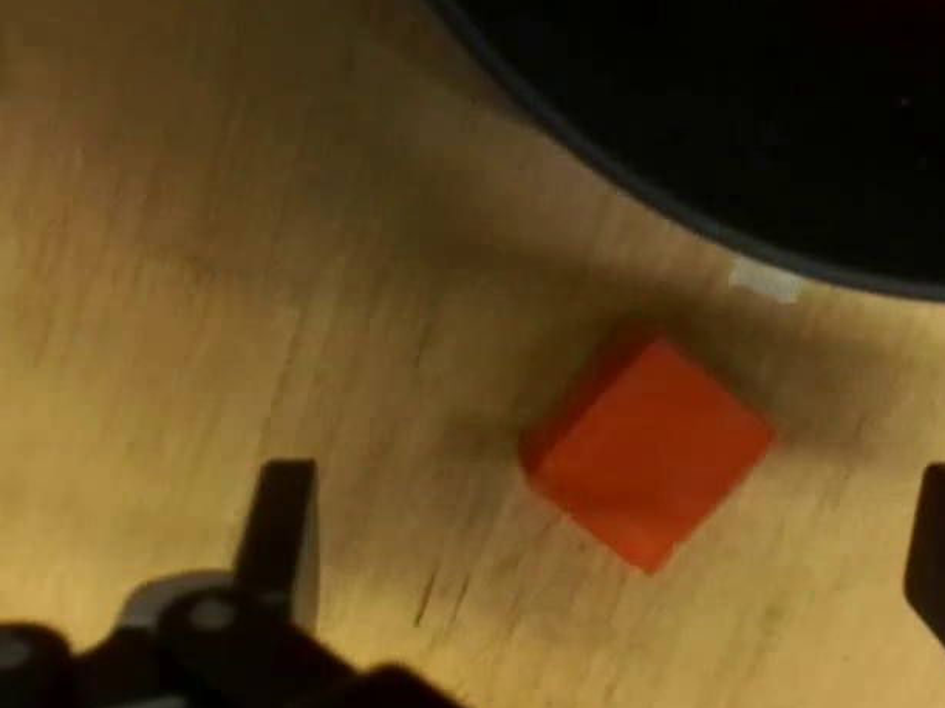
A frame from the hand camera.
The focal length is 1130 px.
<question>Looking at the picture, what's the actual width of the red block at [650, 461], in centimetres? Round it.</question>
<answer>3 centimetres</answer>
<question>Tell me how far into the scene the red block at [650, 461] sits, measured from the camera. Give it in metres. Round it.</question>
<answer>0.18 metres</answer>
